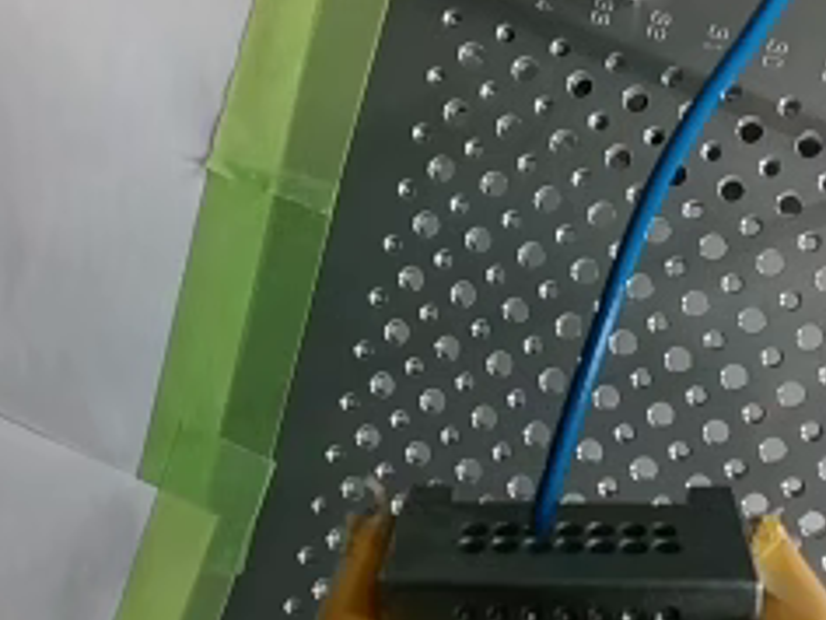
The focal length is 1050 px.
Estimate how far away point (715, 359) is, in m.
0.359
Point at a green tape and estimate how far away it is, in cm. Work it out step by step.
Position in the image: (295, 103)
Opposite edges: (167, 358), (289, 389)
Apparent size = √((289 − 167)² + (389 − 358)²) = 126 px
True size ≈ 4.9 cm
Distance = focal length × true size / apparent size = 1050 × 4.9 / 126 = 40.8 cm
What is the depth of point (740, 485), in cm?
36.1
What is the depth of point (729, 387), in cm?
36.0
